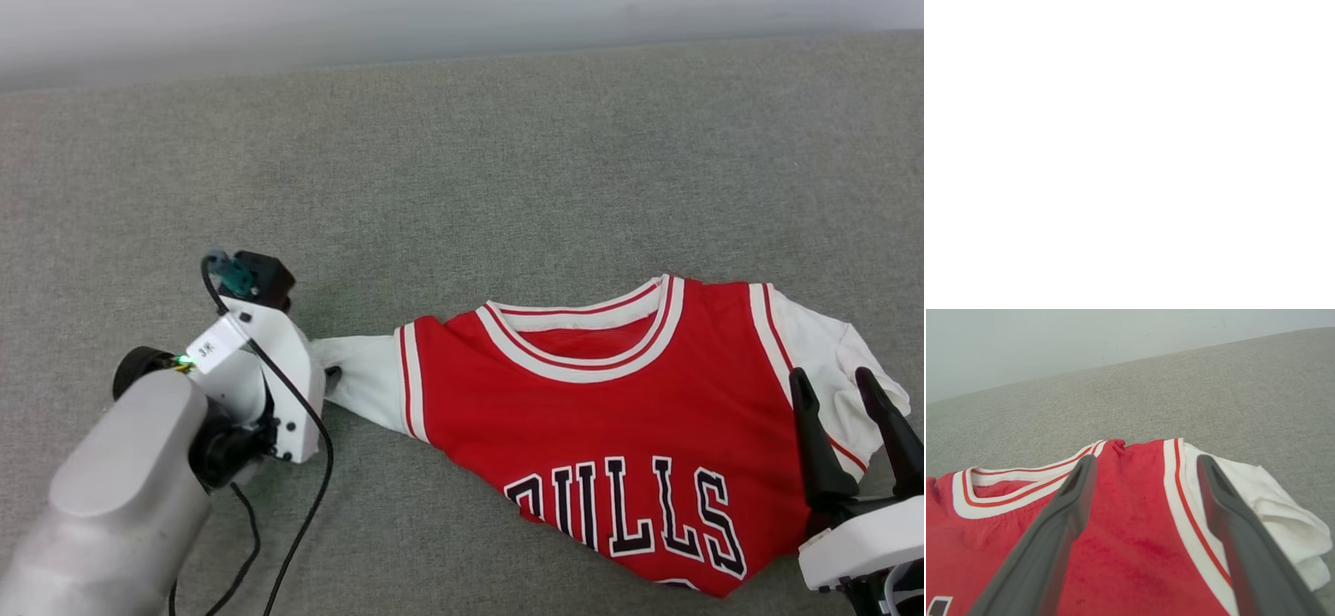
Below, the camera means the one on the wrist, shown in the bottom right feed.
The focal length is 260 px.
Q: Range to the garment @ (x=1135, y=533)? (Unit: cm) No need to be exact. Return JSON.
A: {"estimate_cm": 17}
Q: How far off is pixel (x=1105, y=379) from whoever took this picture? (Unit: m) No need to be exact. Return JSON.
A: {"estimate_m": 0.36}
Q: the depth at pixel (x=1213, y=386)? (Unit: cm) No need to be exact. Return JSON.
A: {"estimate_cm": 28}
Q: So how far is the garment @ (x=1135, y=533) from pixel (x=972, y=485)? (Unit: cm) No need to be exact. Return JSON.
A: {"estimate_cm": 17}
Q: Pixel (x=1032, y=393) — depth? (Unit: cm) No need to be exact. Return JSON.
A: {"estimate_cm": 38}
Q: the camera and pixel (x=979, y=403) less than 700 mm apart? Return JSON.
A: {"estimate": true}
